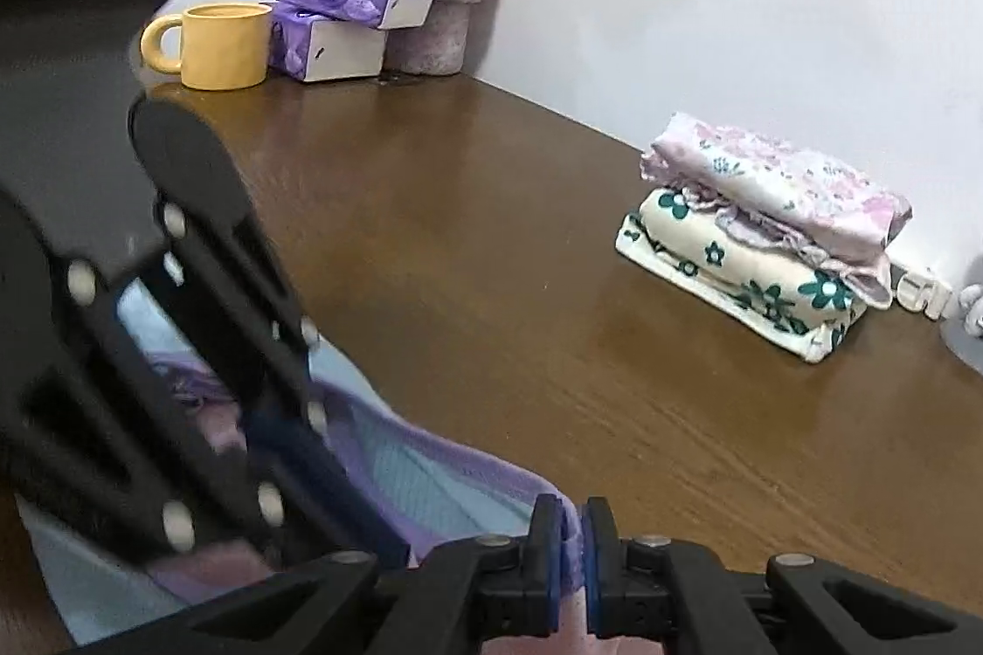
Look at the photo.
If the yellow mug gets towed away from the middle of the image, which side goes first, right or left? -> left
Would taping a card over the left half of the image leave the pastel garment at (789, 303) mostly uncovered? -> yes
